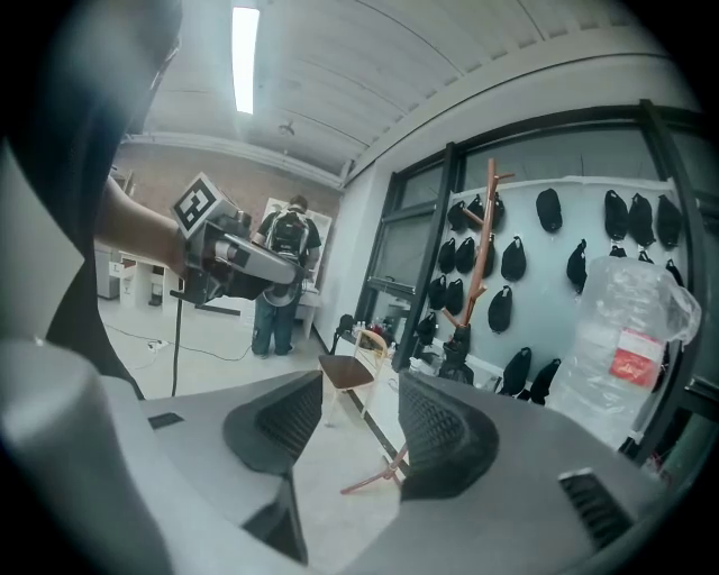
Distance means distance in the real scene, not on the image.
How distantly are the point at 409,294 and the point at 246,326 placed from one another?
6.836ft

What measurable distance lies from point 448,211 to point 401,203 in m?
0.992

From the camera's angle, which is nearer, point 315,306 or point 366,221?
point 366,221

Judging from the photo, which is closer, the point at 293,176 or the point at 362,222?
the point at 362,222

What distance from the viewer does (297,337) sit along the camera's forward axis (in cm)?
238.0

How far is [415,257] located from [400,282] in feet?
0.942

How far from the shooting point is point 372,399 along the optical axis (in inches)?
46.71

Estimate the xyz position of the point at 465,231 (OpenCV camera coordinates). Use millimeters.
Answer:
(824, -433, 1161)

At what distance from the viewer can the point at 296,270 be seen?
191mm

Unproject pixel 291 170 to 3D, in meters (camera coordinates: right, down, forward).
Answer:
(-1.167, -2.016, 2.460)

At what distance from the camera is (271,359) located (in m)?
1.655

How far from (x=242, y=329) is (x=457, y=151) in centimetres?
326.5

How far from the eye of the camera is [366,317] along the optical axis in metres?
2.279

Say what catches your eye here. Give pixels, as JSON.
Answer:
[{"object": "ceiling strip light", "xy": [242, 57]}]

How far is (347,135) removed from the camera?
191.7 cm

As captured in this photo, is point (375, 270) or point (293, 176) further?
point (293, 176)

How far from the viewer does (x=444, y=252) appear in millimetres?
1213

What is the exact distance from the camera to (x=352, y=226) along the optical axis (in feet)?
7.441
